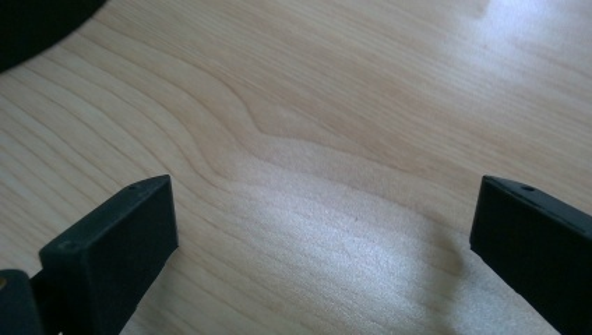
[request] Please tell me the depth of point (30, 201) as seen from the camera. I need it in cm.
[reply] 11.4 cm
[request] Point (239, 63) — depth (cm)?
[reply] 14.1 cm
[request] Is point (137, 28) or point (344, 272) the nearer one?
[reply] point (344, 272)
